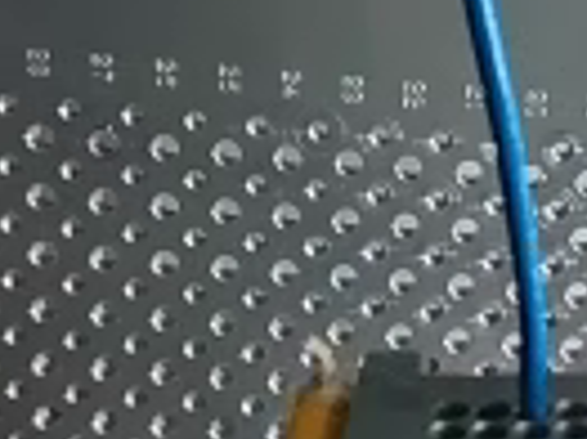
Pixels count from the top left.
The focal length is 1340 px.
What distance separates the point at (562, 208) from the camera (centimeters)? roughly 44.5 cm
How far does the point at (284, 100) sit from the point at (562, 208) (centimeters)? roughly 9.8 cm
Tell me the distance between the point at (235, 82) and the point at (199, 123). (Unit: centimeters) roughly 1.9 cm
